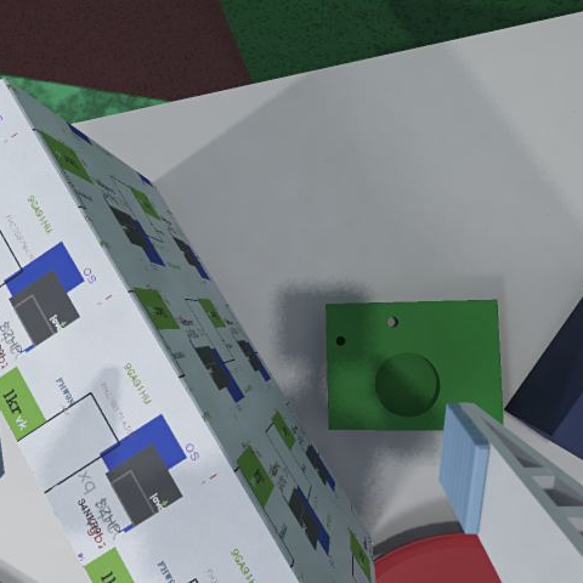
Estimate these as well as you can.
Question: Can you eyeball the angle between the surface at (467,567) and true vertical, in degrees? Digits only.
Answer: 90

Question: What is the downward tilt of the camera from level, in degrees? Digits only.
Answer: 82

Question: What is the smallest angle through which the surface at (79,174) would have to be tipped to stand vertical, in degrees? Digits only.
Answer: 0

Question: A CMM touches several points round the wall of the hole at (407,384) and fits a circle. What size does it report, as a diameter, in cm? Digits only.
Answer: 4

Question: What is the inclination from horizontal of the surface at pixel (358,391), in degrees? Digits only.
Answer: 0

